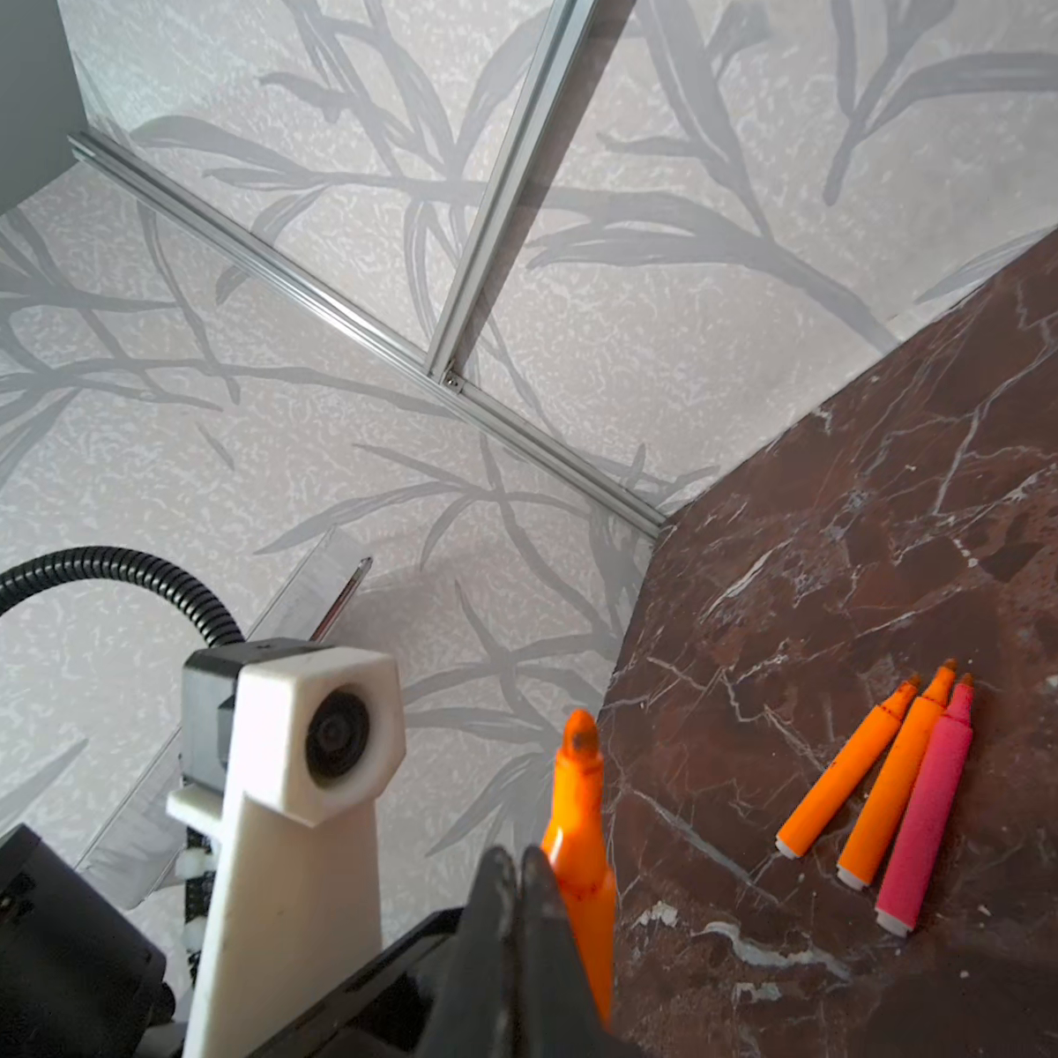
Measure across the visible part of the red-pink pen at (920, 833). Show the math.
Physical size ≈ 12.4 cm
Endpoints: (890, 931), (970, 674)
Size in the image = √((970 - 890)² + (931 - 674)²) = 269 px
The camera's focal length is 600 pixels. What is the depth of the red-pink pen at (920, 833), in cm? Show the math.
Depth = focal length × physical size / size in the image = 600 × 12.4 / 269 = 27.7 cm
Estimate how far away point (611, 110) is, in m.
0.536
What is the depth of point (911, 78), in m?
0.438
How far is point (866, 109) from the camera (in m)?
0.461
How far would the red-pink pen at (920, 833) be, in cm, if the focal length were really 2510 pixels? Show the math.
Depth = focal length × physical size / size in the image = 2510 × 12.4 / 269 = 115.7 cm
